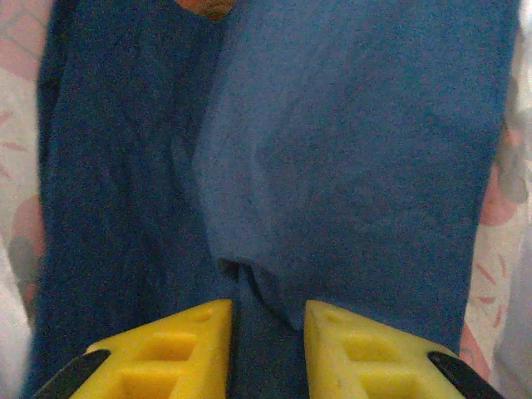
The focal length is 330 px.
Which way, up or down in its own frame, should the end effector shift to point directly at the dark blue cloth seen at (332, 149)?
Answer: up
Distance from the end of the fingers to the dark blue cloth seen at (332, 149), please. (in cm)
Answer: 6 centimetres
